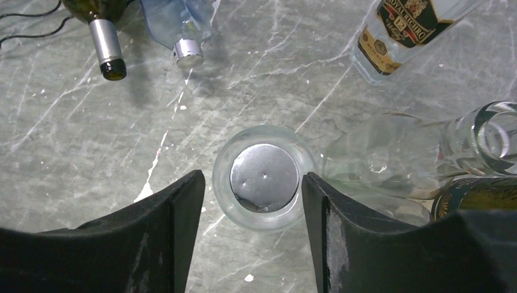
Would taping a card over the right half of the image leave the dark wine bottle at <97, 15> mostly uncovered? yes
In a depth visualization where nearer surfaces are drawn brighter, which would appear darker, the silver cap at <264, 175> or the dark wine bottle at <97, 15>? the dark wine bottle
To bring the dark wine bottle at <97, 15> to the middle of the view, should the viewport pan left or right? left
